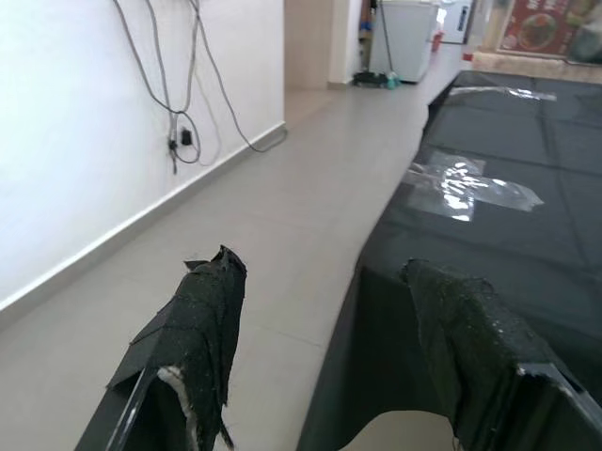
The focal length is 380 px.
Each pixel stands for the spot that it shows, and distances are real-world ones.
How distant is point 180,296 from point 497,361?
60mm

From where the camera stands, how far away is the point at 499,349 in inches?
2.51

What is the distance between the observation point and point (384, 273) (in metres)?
0.254

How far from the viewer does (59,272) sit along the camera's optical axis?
1206 millimetres

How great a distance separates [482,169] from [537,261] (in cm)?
15.2

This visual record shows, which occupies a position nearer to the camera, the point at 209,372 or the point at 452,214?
the point at 209,372

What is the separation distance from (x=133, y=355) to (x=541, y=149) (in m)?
0.492

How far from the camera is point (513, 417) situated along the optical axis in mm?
63

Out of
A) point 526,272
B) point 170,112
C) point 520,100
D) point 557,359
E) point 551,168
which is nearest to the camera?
point 557,359

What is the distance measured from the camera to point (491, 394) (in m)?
0.065

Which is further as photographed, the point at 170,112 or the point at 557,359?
the point at 170,112

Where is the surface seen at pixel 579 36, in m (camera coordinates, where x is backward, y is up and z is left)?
(-1.025, 0.506, -0.727)

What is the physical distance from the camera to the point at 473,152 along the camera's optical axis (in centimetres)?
42.5

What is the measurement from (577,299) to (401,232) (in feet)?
0.373

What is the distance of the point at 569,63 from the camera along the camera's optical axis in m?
1.044

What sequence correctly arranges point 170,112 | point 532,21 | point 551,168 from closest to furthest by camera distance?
point 551,168 < point 532,21 < point 170,112

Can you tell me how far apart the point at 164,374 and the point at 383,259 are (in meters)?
0.213

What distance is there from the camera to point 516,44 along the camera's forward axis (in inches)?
42.97

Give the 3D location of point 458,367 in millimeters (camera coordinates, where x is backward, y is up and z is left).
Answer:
(-74, -27, -30)

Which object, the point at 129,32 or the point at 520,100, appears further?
the point at 129,32

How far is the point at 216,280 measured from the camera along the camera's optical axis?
0.086 metres

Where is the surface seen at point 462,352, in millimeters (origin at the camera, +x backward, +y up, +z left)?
(-73, -24, -30)
